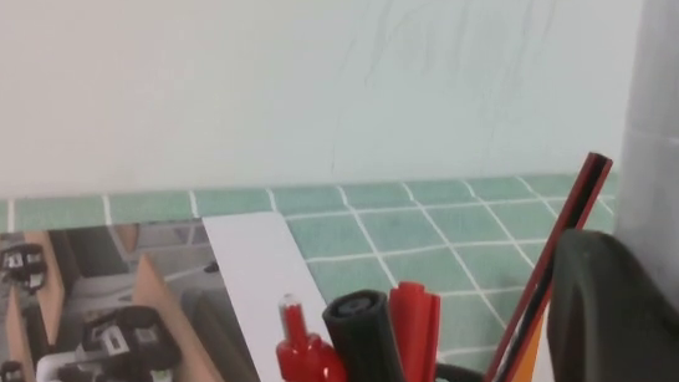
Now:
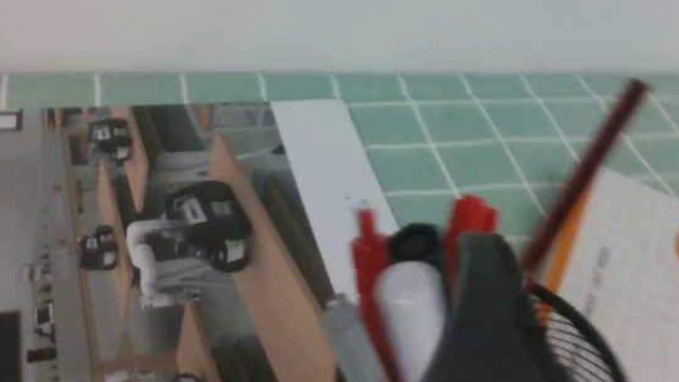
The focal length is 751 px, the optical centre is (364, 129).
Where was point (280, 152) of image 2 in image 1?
[213, 270]
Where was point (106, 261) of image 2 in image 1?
out of view
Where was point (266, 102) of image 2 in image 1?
[198, 219]
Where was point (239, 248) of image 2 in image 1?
[166, 378]
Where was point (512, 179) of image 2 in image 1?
[465, 286]
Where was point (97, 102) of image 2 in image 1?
[10, 228]
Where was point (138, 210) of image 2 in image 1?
[51, 343]
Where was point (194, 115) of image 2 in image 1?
[118, 236]
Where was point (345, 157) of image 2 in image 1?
[284, 271]
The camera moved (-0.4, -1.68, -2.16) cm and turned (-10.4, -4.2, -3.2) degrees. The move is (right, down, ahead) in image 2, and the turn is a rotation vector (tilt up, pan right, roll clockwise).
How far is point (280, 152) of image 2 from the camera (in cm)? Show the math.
Match in image 1: (213, 270)
Lens distortion: small
With the camera's turn undone = (213, 270) rotated by (10.4, 4.2, 3.2) degrees = (268, 124)
Disparity in y = 124 − 152 = -28 px
Pixels from centre = 124 − 129 = -5 px
Depth = (focal length × move down − pixels from centre × move ahead) / disparity = (751 × (-1.68) − (-5) × (-2.16)) / (-28) = (-1261.68 − 10.8) / (-28) = -1272.48 / (-28) = 45.4 cm
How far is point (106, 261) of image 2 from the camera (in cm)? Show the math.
Match in image 1: out of view, so can't triangulate
Depth ≈ 36.3 cm
